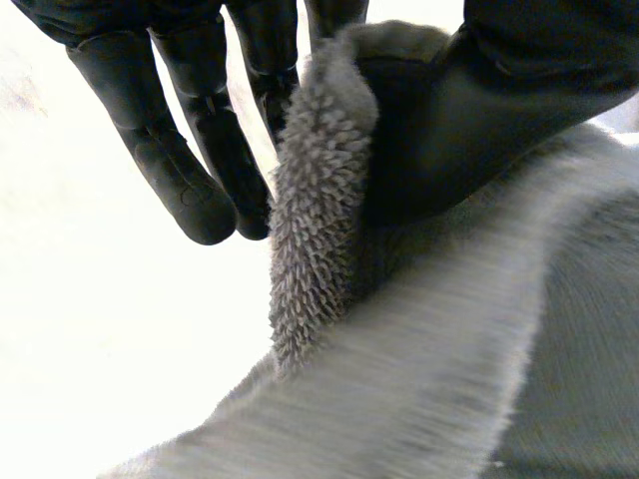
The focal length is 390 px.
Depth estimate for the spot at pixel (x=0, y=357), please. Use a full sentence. The camera is separated from the spot at pixel (x=0, y=357) by 59.9 cm.
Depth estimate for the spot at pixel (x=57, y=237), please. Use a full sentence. The camera is separated from the spot at pixel (x=57, y=237) by 60.4 cm.
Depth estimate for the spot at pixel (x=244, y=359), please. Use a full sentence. The camera is separated from the spot at pixel (x=244, y=359) by 49.2 cm.
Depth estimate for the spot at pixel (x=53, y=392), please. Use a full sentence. The camera is separated from the spot at pixel (x=53, y=392) by 57.5 cm.
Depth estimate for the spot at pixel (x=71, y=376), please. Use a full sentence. The camera is separated from the spot at pixel (x=71, y=376) by 60.6 cm.
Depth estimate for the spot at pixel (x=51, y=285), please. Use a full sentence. The camera is separated from the spot at pixel (x=51, y=285) by 61.1 cm.
